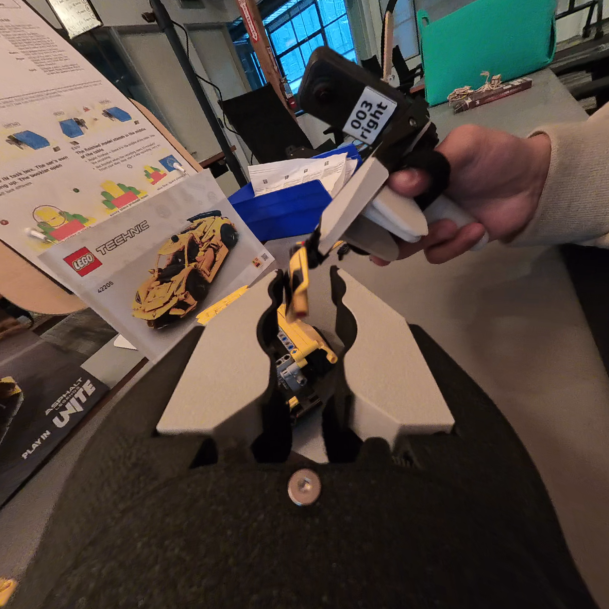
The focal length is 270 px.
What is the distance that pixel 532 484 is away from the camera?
0.176ft

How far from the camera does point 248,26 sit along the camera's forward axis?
11.269 ft

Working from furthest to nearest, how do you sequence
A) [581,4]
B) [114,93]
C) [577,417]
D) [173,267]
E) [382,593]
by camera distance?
[581,4] > [114,93] > [173,267] > [577,417] > [382,593]

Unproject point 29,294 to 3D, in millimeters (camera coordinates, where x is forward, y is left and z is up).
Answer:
(318, 310, 13)

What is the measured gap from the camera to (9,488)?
0.310 metres

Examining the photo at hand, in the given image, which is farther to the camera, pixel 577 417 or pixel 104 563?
pixel 577 417

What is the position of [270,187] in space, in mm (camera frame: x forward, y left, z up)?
(693, 85, 302)

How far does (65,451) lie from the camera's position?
340 millimetres

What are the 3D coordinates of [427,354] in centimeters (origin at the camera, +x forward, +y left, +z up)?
(8.2, -3.8, -1.5)

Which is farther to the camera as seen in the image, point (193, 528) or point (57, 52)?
point (57, 52)

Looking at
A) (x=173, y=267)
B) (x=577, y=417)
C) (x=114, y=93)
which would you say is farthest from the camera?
(x=114, y=93)

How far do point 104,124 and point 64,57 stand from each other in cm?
11.7

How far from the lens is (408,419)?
0.215 ft

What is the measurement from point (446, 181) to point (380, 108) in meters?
0.101

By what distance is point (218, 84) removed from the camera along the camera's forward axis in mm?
4541

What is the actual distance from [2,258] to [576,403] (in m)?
0.541

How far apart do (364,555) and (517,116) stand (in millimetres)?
922

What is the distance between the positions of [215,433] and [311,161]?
2.226ft

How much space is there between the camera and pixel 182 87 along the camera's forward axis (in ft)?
13.306

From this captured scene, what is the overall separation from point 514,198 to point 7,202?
20.66 inches

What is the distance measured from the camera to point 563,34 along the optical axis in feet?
13.530

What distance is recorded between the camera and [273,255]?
1.804 ft

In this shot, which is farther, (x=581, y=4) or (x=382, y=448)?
(x=581, y=4)
